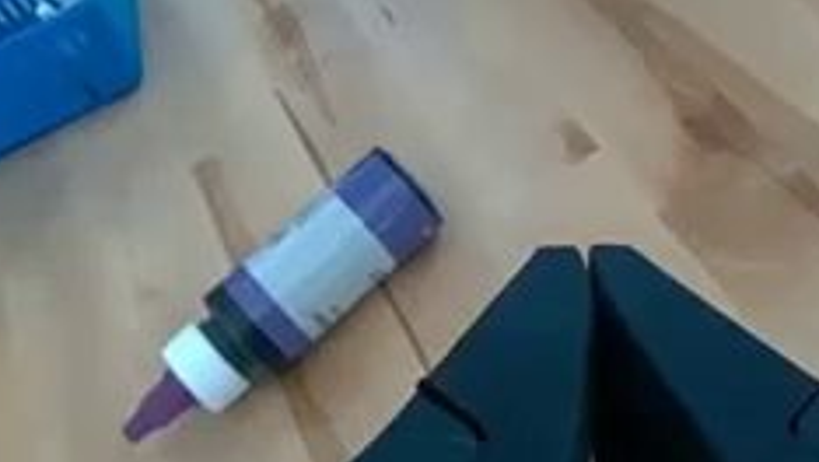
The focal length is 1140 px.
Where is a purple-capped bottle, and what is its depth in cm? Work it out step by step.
Pixel: (369, 225)
Edge pixels: (129, 437), (412, 182)
Size in pixels = √((412 − 129)² + (437 − 182)²) = 381 px
Physical size ≈ 12.0 cm
Distance from the camera = focal length × physical size / size in pixels = 1140 × 12.0 / 381 = 35.9 cm
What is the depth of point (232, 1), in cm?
51.9
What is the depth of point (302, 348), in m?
0.36
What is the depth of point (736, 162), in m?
0.36
